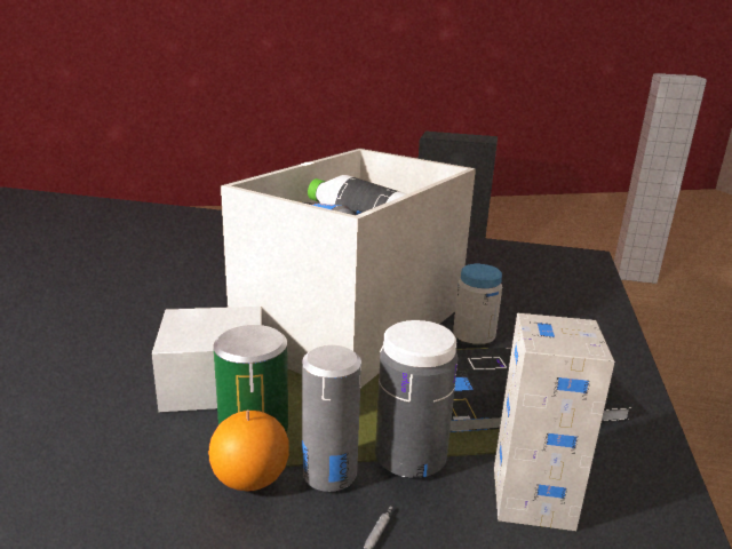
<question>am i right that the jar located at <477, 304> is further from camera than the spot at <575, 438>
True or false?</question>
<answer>true</answer>
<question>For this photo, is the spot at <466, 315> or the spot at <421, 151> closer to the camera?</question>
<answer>spot at <466, 315></answer>
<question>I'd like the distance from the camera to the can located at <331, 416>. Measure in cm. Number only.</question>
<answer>54.5</answer>
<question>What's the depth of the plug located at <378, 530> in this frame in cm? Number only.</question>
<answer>53.5</answer>
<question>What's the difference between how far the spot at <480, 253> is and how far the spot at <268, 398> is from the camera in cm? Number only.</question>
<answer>57.7</answer>
